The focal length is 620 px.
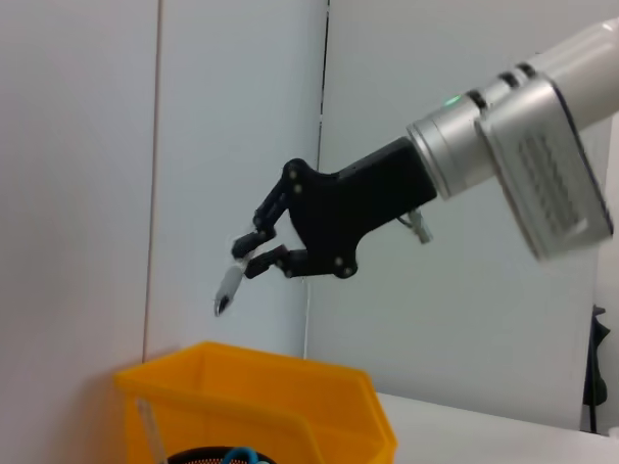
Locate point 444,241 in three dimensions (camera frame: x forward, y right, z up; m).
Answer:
(0.882, 0.191, -0.014)

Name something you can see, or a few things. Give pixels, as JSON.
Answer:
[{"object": "pen", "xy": [227, 285]}]

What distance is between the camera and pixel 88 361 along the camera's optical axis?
53.9 centimetres

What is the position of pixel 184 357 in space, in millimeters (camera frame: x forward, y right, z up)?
(617, -124, -125)

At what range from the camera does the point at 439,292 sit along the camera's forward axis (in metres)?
0.890

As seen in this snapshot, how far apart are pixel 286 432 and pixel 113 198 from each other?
25.1cm

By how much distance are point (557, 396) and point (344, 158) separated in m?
0.437

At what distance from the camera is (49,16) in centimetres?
46.4

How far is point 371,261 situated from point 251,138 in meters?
0.285

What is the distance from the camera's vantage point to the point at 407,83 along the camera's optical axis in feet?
2.885

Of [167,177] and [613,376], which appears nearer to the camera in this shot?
[167,177]

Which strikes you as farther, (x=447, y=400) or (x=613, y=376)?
(x=613, y=376)

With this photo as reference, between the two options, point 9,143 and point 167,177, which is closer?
point 9,143

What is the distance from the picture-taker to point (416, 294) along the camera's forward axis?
0.904m

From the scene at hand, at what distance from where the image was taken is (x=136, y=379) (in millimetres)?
524

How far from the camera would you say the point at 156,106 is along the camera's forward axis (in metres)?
0.586

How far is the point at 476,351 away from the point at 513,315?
0.072 m

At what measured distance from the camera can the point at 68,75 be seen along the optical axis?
0.487m
